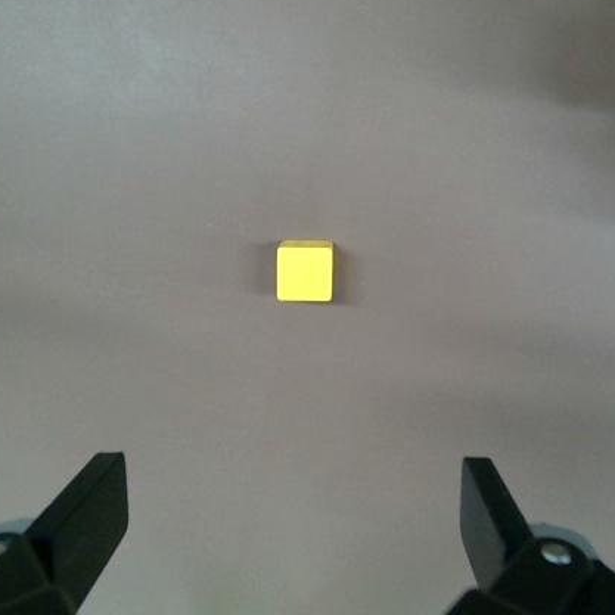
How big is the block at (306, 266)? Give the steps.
Physical span ≈ 5.6 cm
Edges: (306, 241), (306, 303)
Apparent span = 303 − 241 = 62 px
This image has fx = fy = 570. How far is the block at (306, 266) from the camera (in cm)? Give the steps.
Distance = focal length × physical span / apparent span = 570 × 5.6 / 62 = 51.5 cm
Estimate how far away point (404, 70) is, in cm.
53.0
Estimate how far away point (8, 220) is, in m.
0.568
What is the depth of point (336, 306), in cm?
57.0
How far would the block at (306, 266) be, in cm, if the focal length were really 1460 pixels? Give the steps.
Distance = focal length × physical span / apparent span = 1460 × 5.6 / 62 = 131.9 cm
